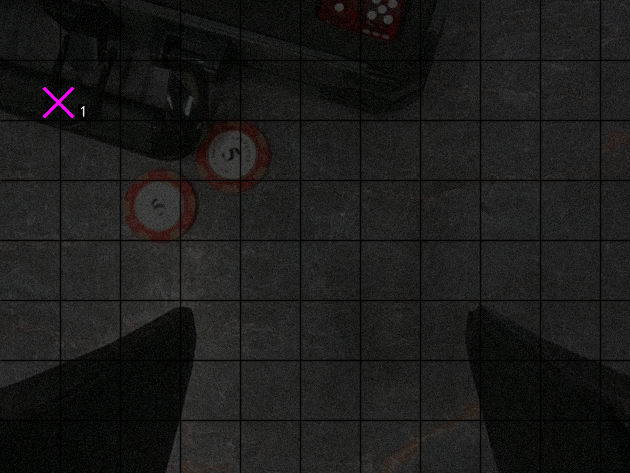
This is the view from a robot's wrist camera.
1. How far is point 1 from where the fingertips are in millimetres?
192
